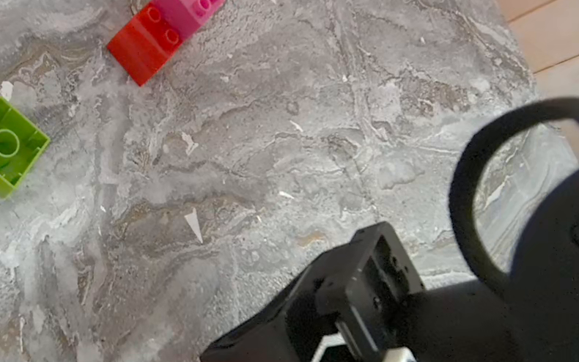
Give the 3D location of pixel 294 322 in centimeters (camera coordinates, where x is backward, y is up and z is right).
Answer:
(-21.2, -5.4, 0.0)

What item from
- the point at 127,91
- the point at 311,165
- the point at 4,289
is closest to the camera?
the point at 4,289

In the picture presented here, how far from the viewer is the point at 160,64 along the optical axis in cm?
28.6

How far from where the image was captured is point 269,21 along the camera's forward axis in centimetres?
39.7

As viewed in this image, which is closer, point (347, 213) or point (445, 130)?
point (347, 213)

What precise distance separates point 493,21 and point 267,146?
417mm

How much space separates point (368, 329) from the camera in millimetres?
199

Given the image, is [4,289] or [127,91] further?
[127,91]

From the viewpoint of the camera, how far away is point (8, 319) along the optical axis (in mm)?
203

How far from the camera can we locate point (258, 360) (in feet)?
0.732

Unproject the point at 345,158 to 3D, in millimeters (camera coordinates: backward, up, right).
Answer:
(-416, 16, 37)

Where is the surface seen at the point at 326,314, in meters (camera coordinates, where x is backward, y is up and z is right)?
(-0.212, -0.049, 0.012)

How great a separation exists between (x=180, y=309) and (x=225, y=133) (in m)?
0.116

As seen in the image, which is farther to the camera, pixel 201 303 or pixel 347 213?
pixel 347 213

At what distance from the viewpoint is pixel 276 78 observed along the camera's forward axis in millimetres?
384

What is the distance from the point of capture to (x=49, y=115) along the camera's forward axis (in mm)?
243

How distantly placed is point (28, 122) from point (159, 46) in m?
0.097

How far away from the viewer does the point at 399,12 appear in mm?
535

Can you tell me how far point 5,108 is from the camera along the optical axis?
0.668 feet

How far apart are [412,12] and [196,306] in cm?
38.5

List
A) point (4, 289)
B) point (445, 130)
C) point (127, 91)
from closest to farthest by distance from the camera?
point (4, 289)
point (127, 91)
point (445, 130)

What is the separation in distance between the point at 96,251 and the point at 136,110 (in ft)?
0.284

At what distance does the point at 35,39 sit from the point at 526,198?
1.691 feet
